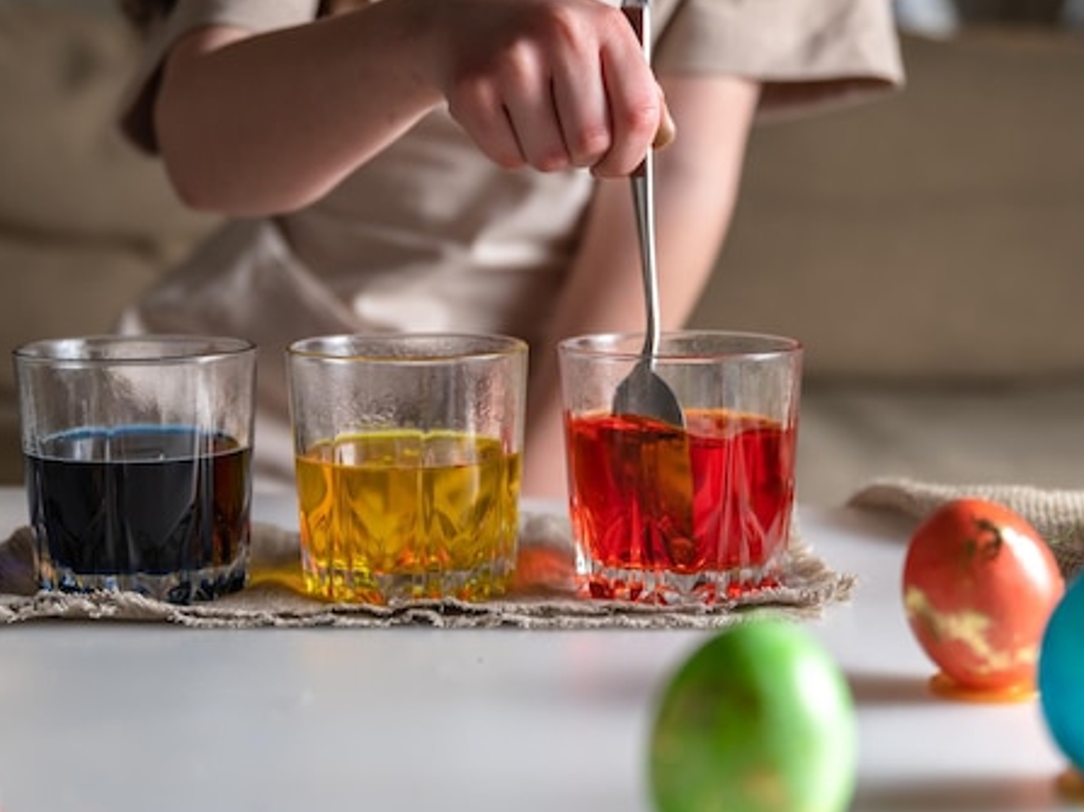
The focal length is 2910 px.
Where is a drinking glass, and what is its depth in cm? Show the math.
Position in the image: (408, 464)
Edges: (406, 599), (411, 335)
Size in pixels = sqrt((411 - 406)^2 + (599 - 335)^2) = 264 px
Physical size: about 8.2 cm
Distance = focal length * physical size / size in pixels = 2910 * 8.2 / 264 = 90.4 cm
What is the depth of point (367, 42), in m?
1.016
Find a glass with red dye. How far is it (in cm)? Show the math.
Position in the image: (687, 471)
Edges: (653, 599), (714, 333)
Size in pixels = sqrt((714 - 653)^2 + (599 - 333)^2) = 273 px
Physical size: about 8.4 cm
Distance = focal length * physical size / size in pixels = 2910 * 8.4 / 273 = 89.5 cm
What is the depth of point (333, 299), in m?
1.358
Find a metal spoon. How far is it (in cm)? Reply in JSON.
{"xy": [643, 374], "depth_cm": 89.3}
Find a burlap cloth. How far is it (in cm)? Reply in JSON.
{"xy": [280, 595], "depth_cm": 91.6}
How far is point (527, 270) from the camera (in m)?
1.352
